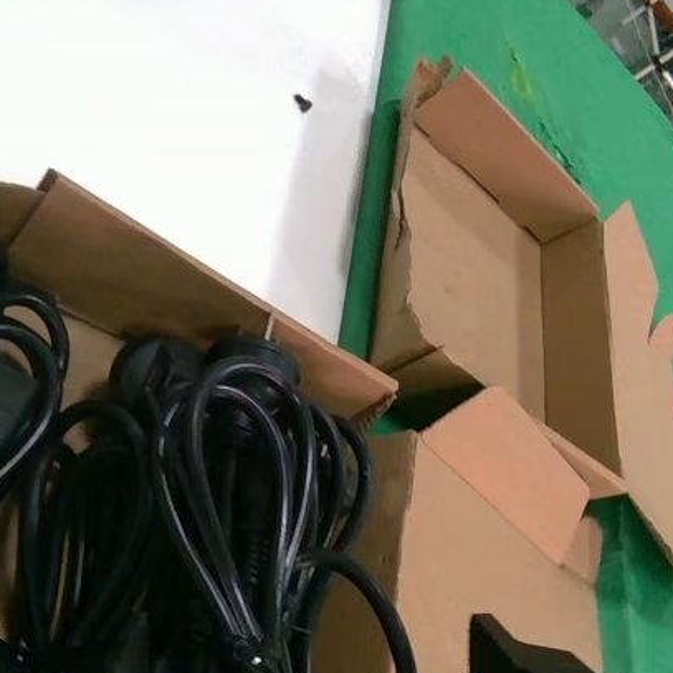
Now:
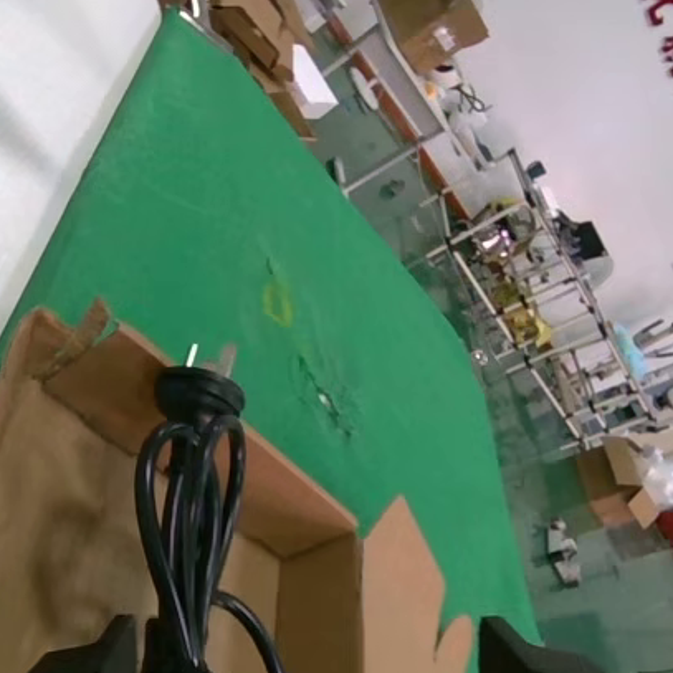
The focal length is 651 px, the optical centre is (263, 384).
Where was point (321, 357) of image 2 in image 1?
[556, 127]
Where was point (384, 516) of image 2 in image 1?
[617, 211]
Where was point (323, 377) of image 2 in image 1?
[558, 140]
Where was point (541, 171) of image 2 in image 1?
out of view
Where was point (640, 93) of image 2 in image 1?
out of view
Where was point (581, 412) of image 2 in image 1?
out of view
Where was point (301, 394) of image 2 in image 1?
[544, 149]
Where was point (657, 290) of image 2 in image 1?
out of view
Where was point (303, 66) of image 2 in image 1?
out of view
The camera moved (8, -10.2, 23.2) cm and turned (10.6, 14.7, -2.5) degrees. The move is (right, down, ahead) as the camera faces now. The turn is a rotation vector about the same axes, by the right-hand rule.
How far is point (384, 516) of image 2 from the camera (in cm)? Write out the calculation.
Same point in image 1: (617, 211)
Lens distortion: small
Without the rotation = (617, 211) rotated by (-10.6, -14.7, 2.5) degrees = (420, 356)
Disparity in y = 356 − 516 = -160 px
Pixels from centre = 356 − 384 = -28 px
Depth = (focal length × move down − pixels from centre × move ahead) ÷ disparity = (651 × (-10.2) − (-28) × 23.2) ÷ (-160) = (-6640.2 − (-649.6)) ÷ (-160) = -5990.6 ÷ (-160) = 37.4 cm
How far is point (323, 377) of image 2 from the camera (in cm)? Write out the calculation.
Same point in image 1: (558, 140)
Lens distortion: small
Without the rotation = (558, 140) rotated by (-10.6, -14.7, 2.5) degrees = (372, 291)
Disparity in y = 291 − 377 = -86 px
Pixels from centre = 291 − 384 = -93 px
Depth = (focal length × move down − pixels from centre × move ahead) ÷ disparity = (651 × (-10.2) − (-93) × 23.2) ÷ (-86) = (-6640.2 − (-2157.6)) ÷ (-86) = -4482.6 ÷ (-86) = 52.1 cm
